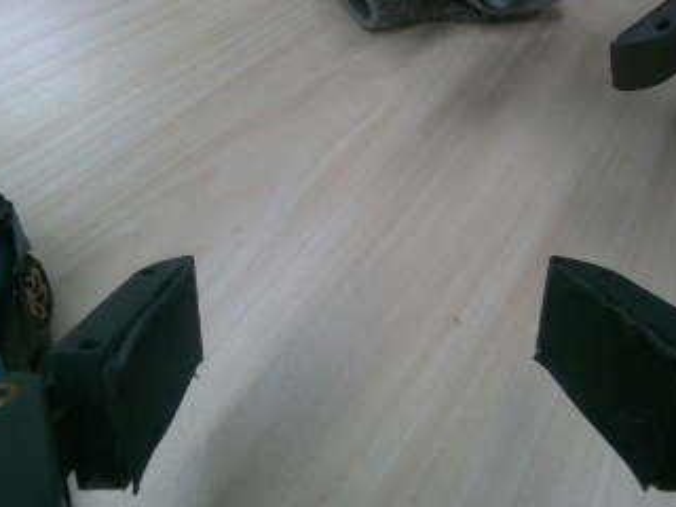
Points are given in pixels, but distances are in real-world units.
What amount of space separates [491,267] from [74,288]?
151mm

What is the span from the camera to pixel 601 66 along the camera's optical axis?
265mm

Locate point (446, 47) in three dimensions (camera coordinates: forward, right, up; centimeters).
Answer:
(25.0, 5.9, 11.2)

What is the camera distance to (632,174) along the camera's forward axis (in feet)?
0.730

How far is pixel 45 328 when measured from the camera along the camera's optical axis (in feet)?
0.446

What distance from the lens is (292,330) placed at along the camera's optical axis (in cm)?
15.5

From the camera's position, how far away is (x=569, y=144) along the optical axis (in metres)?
0.226

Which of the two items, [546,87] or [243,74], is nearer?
[243,74]

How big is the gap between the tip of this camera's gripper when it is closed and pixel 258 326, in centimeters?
5.5

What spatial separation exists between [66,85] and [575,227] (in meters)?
0.228

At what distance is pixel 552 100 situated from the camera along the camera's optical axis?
9.51 inches

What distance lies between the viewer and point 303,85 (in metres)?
0.217

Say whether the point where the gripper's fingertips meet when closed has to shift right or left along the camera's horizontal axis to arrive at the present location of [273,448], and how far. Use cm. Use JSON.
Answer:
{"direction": "left", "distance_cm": 2.5}

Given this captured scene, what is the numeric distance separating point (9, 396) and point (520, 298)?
162 millimetres

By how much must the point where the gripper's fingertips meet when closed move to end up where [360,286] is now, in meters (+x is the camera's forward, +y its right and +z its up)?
(0.054, 0.002, -0.004)

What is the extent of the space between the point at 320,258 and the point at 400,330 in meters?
0.039

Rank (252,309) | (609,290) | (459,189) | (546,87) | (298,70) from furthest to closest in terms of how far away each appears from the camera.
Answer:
(546,87), (298,70), (459,189), (252,309), (609,290)

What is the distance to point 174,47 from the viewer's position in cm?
21.7

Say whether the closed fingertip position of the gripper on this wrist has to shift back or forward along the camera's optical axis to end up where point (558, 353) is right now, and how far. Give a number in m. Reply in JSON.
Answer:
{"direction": "back", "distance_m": 0.026}

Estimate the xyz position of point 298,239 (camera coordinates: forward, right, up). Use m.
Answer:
(0.173, -0.015, 0.005)

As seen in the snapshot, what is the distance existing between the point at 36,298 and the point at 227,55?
143mm

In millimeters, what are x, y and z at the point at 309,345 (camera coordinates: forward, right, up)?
(154, -10, -31)

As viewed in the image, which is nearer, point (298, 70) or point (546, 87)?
point (298, 70)

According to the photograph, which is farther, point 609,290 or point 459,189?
point 459,189

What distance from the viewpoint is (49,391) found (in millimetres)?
63

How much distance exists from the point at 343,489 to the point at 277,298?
0.064m

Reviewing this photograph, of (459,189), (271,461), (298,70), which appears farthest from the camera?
(298,70)
